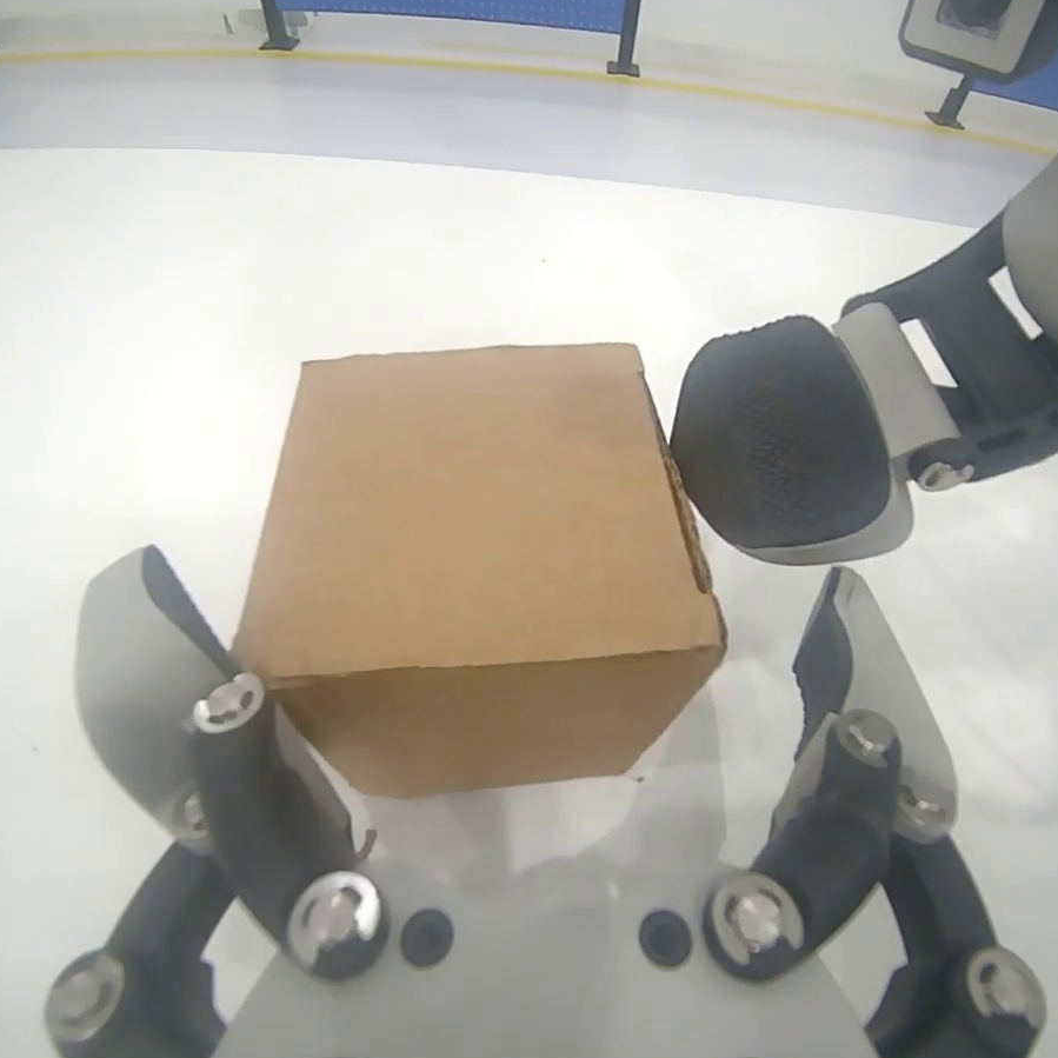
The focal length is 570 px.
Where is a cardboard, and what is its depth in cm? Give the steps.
Location: (479, 598)
Edge pixels: (249, 592), (695, 541)
Size in the image = sqrt((695 - 249)**2 + (592 - 541)**2) = 449 px
Physical size ~ 8.0 cm
Depth = focal length * physical size / size in the image = 570 * 8.0 / 449 = 10.2 cm
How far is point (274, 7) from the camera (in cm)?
216.2
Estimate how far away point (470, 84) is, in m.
2.13
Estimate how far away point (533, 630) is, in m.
0.09
